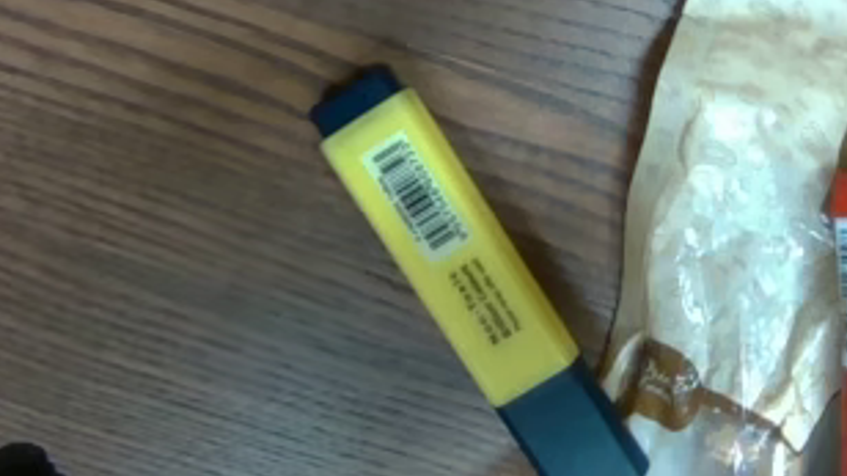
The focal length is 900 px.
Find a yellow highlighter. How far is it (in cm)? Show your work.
Pixel: (389, 152)
Opposite edges: (434, 319), (520, 263)
Apparent size = sqrt((520 - 434)^2 + (319 - 263)^2) = 103 px
Real size: about 2.4 cm
Distance = focal length * real size / apparent size = 900 * 2.4 / 103 = 21.0 cm
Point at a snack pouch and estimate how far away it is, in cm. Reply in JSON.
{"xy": [829, 78], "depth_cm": 20.2}
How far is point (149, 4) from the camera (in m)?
0.211
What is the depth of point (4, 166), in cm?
21.8
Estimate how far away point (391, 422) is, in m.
0.234
